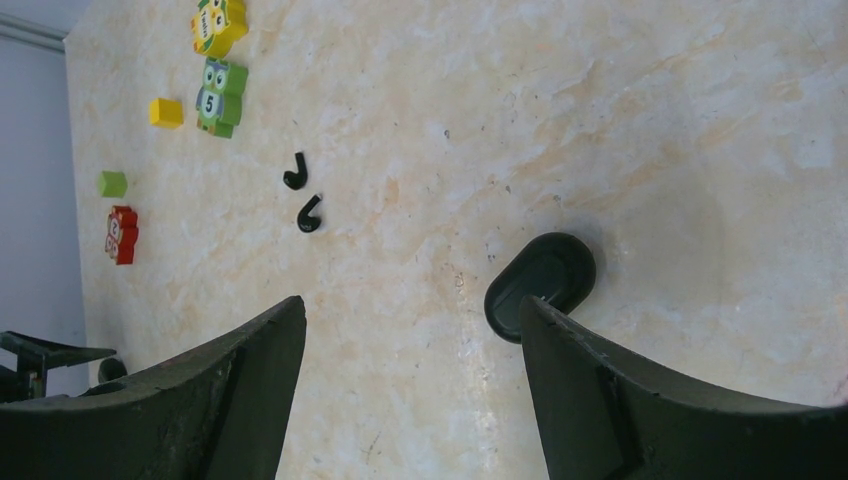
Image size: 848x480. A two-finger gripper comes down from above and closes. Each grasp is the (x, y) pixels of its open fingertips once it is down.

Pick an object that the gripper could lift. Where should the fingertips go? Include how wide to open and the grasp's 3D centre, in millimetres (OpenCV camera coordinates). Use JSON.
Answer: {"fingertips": [[314, 181], [314, 249]], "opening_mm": 55, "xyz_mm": [-88, -22, 347]}

